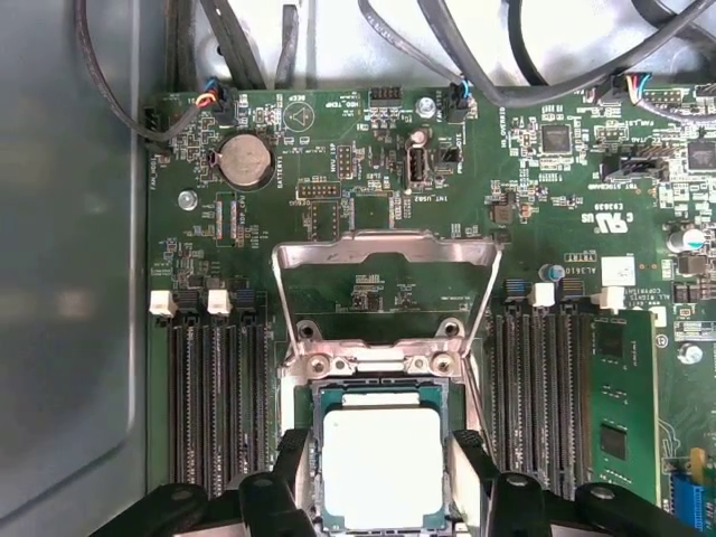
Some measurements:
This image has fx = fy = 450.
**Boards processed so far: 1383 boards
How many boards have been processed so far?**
1383 boards

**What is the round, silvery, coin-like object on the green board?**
It is a coin cell battery.

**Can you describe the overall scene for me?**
A robot's black gripper is positioned over a green computer motherboard inside a metal case. A processor sits in an open socket with its metal frame raised, and banks of memory slots run along both sides. Dark cables cross the top of the view.

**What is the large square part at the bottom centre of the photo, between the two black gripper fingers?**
A computer processor (CPU)

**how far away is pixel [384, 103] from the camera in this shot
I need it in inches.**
6.9 inches

